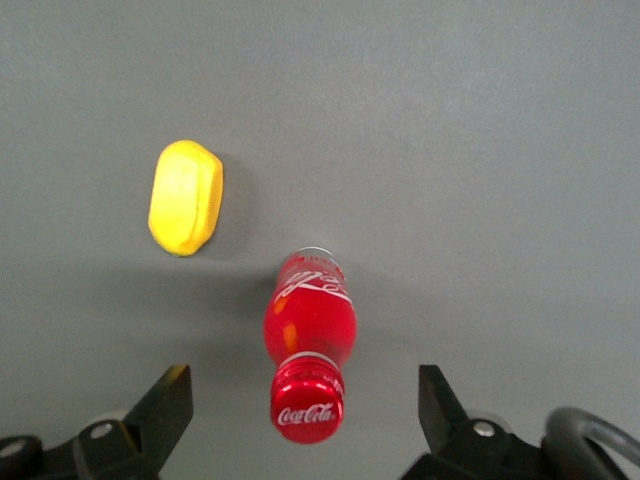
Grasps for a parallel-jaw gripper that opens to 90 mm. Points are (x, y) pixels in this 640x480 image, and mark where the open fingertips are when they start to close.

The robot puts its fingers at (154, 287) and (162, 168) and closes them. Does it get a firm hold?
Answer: No

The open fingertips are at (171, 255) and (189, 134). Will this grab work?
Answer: Yes

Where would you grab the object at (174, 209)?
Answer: [[151, 190], [235, 208]]

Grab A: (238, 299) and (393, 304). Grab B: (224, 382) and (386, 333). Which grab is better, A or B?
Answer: B

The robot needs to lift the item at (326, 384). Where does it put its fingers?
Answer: [[248, 368], [367, 365]]

